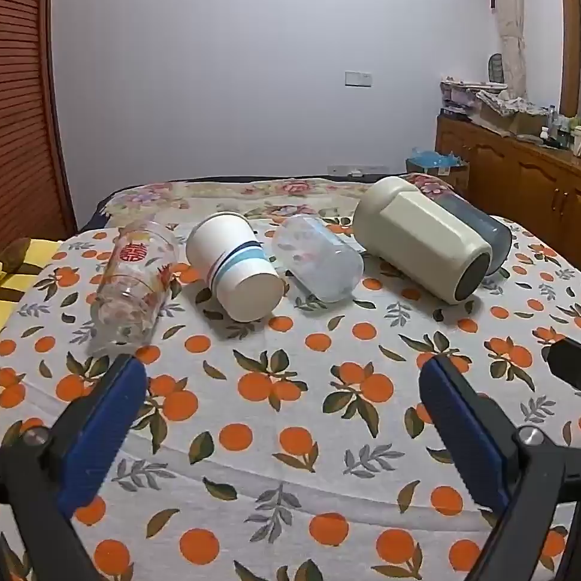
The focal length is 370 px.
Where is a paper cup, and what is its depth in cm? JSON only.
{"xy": [226, 252], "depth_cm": 30.3}
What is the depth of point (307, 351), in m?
0.281
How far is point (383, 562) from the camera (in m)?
0.134
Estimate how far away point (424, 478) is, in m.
0.178
